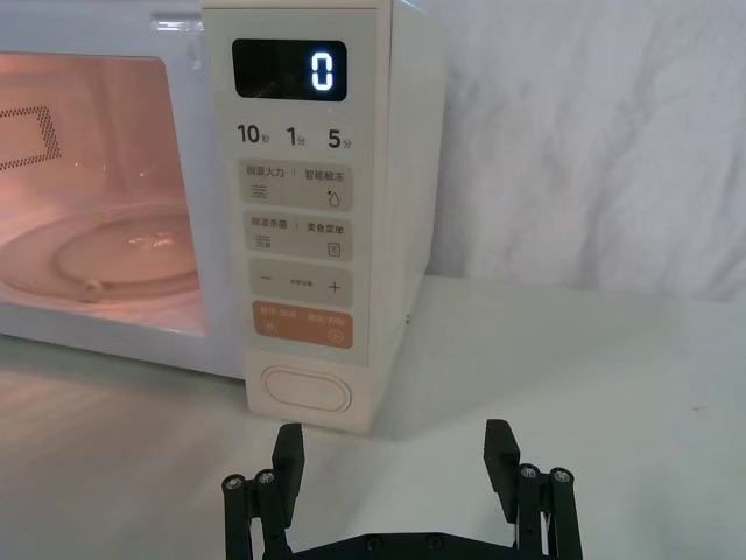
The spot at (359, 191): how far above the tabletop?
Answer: 16.6cm
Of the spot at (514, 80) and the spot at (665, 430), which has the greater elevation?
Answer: The spot at (514, 80)
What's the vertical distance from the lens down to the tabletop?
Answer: 22.7cm
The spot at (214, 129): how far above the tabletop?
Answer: 18.9cm
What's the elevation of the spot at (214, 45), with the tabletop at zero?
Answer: 22.5cm
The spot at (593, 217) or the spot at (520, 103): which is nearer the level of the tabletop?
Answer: The spot at (593, 217)
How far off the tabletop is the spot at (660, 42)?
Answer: 24.1cm
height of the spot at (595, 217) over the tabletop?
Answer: 5.7cm
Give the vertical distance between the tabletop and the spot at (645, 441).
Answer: 0.0cm
